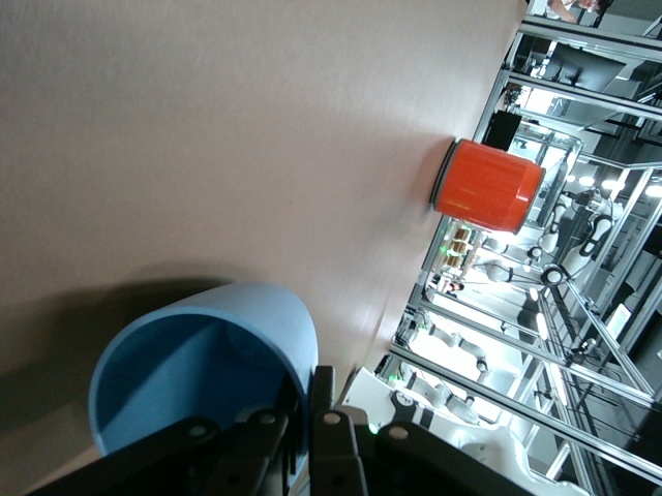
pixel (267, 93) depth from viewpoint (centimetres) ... 19.3
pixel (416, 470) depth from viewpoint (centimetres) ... 9.9
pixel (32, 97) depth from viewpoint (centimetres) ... 10.1
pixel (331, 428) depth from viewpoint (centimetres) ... 11.4
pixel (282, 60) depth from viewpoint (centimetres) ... 19.4
